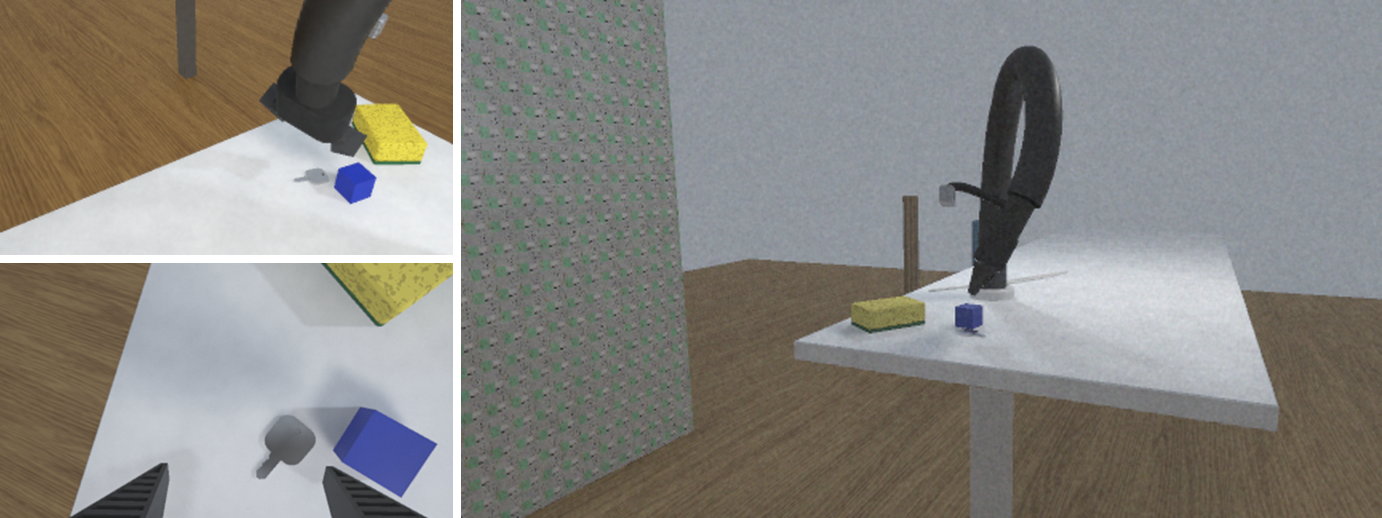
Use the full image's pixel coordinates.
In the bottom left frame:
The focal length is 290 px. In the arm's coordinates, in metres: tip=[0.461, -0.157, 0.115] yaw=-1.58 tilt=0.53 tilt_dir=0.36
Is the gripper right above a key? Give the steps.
Key: pixel (286, 445)
Spot straight below the gripper: (259, 446)
Gap right in the picture ~ 0.017 m
Gap up in the picture ~ 0.003 m
Picture right, in the arm's axes = (cos(yaw), sin(yaw)) = (cos(-1.58), sin(-1.58)) = (-0.009, -1.000)
Picture up, in the arm's axes = (-sin(yaw), cos(yaw)) = (1.000, -0.009)
Move = gap right * picture right + gap up * picture up = 0.017 * (-0.009, -1.000) + 0.003 * (1.000, -0.009) = (0.003, -0.017) m
New position = tip + move = (0.461, -0.157) + (0.003, -0.017) = (0.464, -0.174) m
Length of the move = sqrt(0.003**2 + (-0.017)**2) = 0.017 m
Lined up (within 0.02 m)? 0.017 < 0.02, so yes
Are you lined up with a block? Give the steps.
Block: pixel (383, 450)
Spot straight below the gripper: (259, 446)
Gap right in the picture ~ 0.066 m
Gap up in the picture ~ 0.009 m
Picture right, in the arm's axes = (cos(yaw), sin(yaw)) = (cos(-1.58), sin(-1.58)) = (-0.009, -1.000)
Picture up, in the arm's axes = (-sin(yaw), cos(yaw)) = (1.000, -0.009)
Move = gap right * picture right + gap up * picture up = 0.066 * (-0.009, -1.000) + 0.009 * (1.000, -0.009) = (0.008, -0.066) m
New position = tip + move = (0.461, -0.157) + (0.008, -0.066) = (0.469, -0.223) m
Length of the move = sqrt(0.008**2 + (-0.066)**2) = 0.066 m
Lined up (within 0.02 m)? 0.066 >= 0.02, so no
